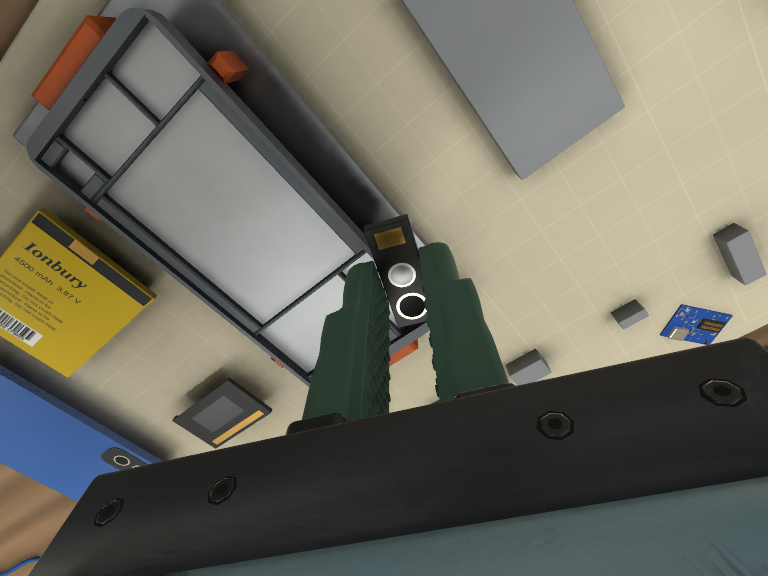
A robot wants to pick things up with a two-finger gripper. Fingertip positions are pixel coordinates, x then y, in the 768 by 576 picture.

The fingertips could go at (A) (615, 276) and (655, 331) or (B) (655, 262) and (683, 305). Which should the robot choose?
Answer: A

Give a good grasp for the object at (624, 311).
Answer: [[615, 292], [637, 327]]

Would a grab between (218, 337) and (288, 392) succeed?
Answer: No

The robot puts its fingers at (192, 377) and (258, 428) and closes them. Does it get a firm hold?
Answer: Yes

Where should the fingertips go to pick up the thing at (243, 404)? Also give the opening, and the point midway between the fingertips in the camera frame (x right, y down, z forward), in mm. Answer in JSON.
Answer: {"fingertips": [[190, 378], [261, 428]], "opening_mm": 56, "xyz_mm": [-97, 72, 257]}

